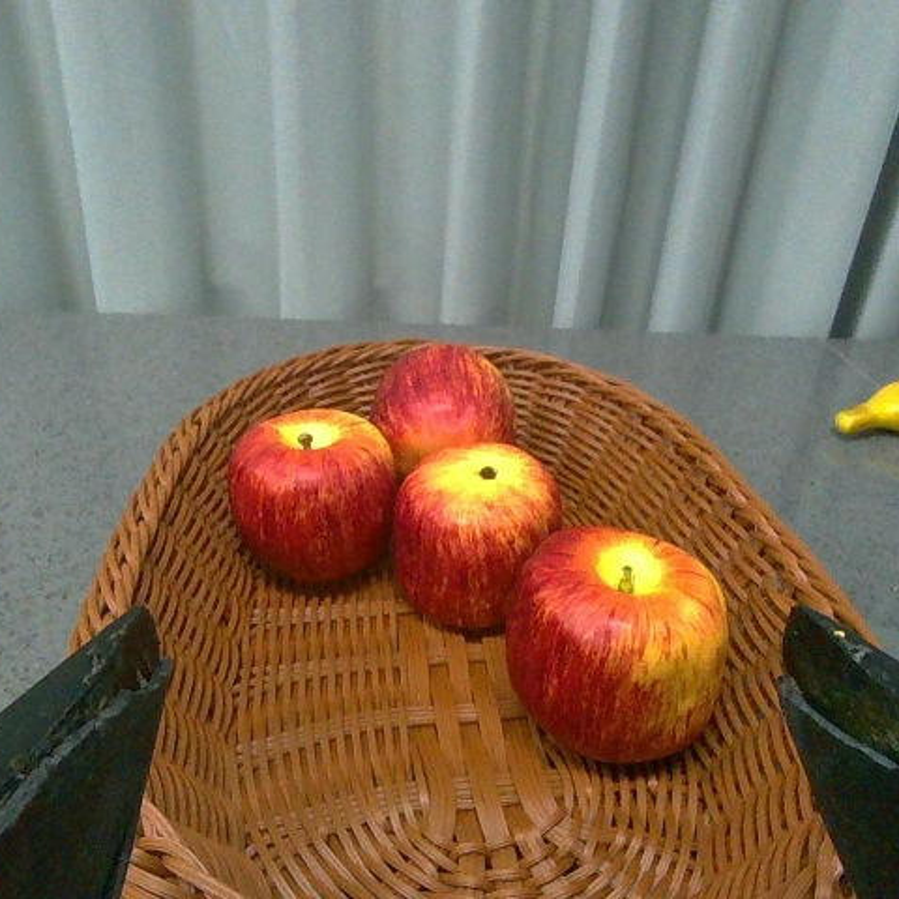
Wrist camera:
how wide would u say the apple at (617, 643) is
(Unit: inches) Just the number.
2.6

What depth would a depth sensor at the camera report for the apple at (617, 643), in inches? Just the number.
8.4

